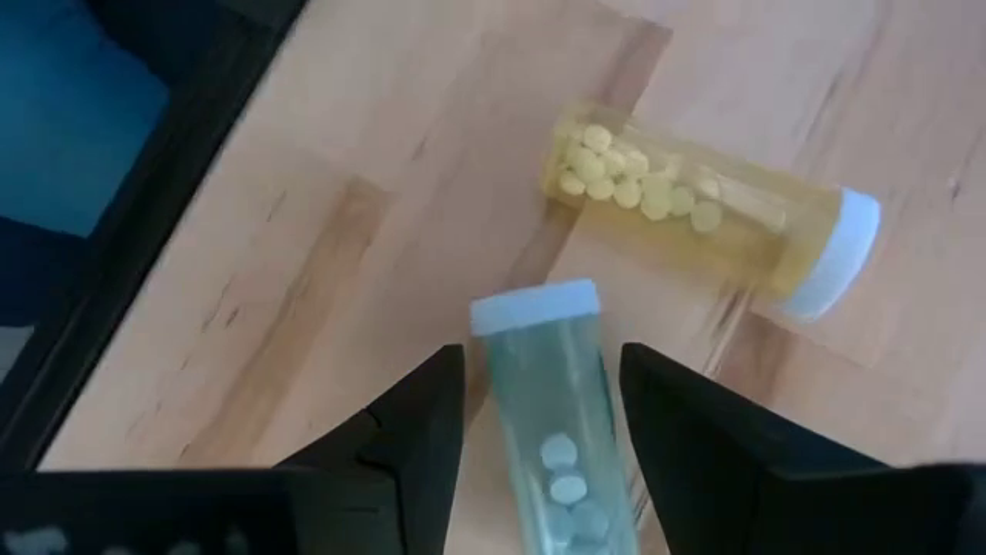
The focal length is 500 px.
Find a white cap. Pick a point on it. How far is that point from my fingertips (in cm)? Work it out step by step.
Where the fingertips would meet: pixel (552, 362), depth ≈ 10.9 cm
White cap: pixel (560, 301), depth ≈ 11.1 cm
Forward = object depth - fingertip depth = 11.1 - 10.9 = 0.2 cm
Right of the fingertips ≈ 0.2 cm
Down from the fingertips ≈ -1.3 cm
Distance = sqrt(forward^2 + right^2 + down^2) = sqrt(0.2^2 + 0.2^2 + (-1.3)^2) = 1.3 cm
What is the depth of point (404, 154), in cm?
12.7
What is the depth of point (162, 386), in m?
0.126
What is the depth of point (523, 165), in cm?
12.3
